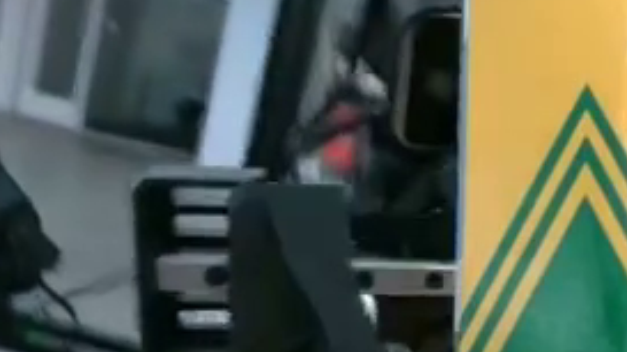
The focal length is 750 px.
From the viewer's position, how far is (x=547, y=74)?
0.08 m

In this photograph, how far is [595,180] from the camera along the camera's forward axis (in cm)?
7.6

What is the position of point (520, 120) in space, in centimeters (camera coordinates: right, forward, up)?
(2.3, 7.9, 0.6)

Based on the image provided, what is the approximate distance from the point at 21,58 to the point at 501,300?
202.60 inches

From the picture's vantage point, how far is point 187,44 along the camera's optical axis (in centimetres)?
477.7

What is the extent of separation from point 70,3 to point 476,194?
505.3 cm

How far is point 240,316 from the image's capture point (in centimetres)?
19.9

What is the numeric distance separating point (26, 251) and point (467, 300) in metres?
0.78

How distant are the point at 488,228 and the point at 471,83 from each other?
16mm

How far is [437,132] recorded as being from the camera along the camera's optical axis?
0.23 metres

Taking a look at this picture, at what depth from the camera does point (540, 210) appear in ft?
0.25

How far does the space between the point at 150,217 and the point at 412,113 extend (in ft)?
0.28

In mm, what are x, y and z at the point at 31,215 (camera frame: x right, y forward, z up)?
(-272, 801, -42)

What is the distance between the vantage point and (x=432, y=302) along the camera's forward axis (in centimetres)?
22.0

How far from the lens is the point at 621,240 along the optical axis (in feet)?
0.24

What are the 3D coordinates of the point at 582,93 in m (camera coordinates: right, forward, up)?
(0.029, 0.078, 0.009)

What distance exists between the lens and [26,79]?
192.75 inches
